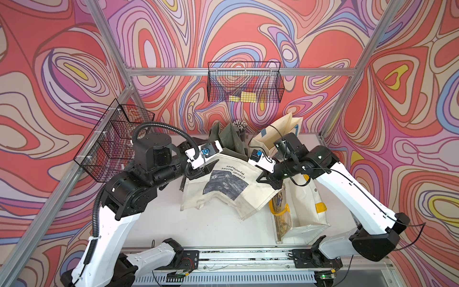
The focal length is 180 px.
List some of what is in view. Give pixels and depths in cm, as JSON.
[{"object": "yellow sticky notes", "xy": [246, 96], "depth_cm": 93.7}, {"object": "aluminium frame crossbar", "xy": [210, 72], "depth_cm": 89.7}, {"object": "black cup of sticks", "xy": [240, 125], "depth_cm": 101.9}]
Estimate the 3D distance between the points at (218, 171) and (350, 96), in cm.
87.7
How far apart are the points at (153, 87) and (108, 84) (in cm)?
23.2
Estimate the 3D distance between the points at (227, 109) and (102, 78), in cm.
65.1
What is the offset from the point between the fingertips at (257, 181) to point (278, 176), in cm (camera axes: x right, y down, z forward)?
5.7, -3.2, -9.7
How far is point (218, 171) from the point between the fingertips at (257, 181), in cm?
15.2
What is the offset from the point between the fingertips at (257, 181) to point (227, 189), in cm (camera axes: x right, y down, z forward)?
-11.6, 5.5, 10.4
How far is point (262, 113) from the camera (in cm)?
114.8
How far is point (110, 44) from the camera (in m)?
0.79
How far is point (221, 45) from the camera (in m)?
0.84
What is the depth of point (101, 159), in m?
0.71
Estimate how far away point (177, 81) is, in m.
0.98
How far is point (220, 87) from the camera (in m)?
1.02
